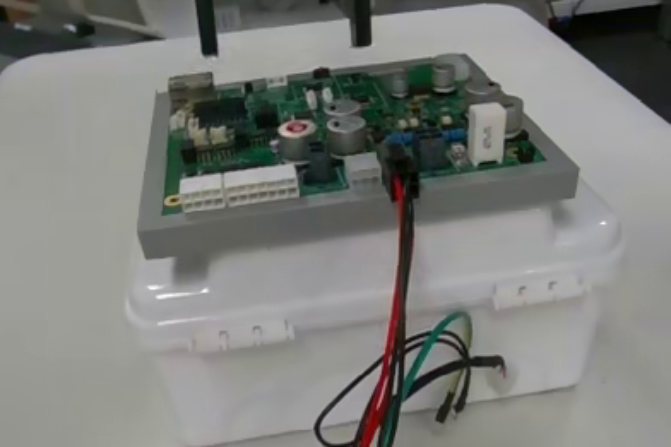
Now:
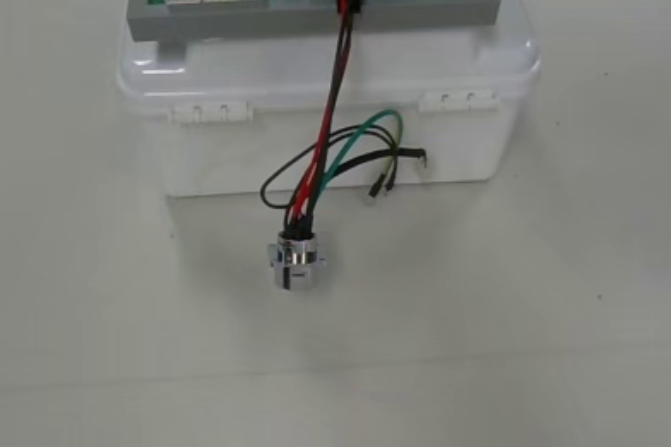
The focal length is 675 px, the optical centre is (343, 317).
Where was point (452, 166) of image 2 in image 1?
[533, 374]
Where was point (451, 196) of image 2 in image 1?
[534, 409]
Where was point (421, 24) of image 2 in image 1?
[491, 205]
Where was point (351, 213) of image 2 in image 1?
[417, 444]
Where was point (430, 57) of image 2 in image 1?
[502, 243]
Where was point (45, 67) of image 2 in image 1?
[45, 316]
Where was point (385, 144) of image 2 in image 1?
[458, 354]
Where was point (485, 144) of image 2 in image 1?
[574, 341]
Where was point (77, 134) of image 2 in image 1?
[79, 384]
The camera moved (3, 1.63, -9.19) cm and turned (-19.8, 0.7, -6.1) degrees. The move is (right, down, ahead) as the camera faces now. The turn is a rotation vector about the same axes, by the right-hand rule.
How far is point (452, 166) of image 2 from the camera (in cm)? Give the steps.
Match in image 1: (533, 374)
Lens distortion: small
With the camera's turn undone = (533, 374) rotated by (19.8, -0.7, 6.1) degrees = (534, 158)
Disparity in x = 534 - 452 = 82 px
Pixels from centre = 534 - 343 = 191 px
Depth = (focal length × move right - pixels from centre × move ahead) / disparity = (675 × 3 - 191 × (-9.19)) / 82 = (2025 - (-1755.29)) / 82 = 3780.29 / 82 = 46.1 cm
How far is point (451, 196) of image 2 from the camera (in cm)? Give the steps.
Match in image 1: (534, 409)
Lens distortion: small
With the camera's turn undone = (534, 409) rotated by (19.8, -0.7, 6.1) degrees = (528, 193)
Disparity in x = 528 - 451 = 77 px
Pixels from centre = 528 - 343 = 185 px
Depth = (focal length × move right - pixels from centre × move ahead) / disparity = (675 × 3 - 185 × (-9.19)) / 77 = (2025 - (-1700.15)) / 77 = 3725.15 / 77 = 48.4 cm
